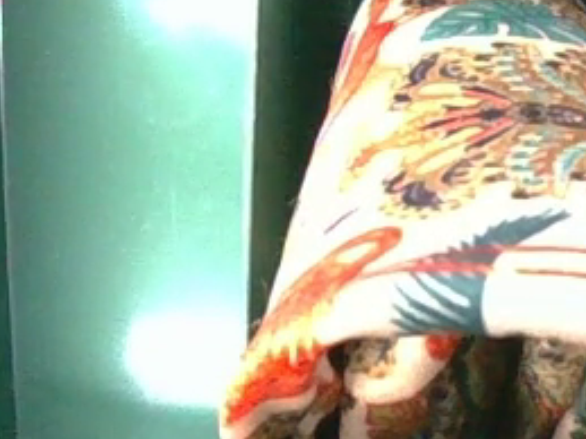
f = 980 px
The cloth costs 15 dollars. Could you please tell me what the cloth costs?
15 dollars.

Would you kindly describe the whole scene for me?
A smooth, pale green surface with bright reflections fills the left side, next to a dark strip. On the right is a piece of colourful printed fabric with a white background, decorated with orange, teal and brown shapes that include leaves and what looks like a winged insect.

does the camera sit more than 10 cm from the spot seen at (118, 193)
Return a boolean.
True

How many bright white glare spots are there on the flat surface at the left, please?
Two.

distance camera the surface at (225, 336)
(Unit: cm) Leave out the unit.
18.9

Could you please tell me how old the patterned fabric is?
Sorry, I can't tell its age from the photo.

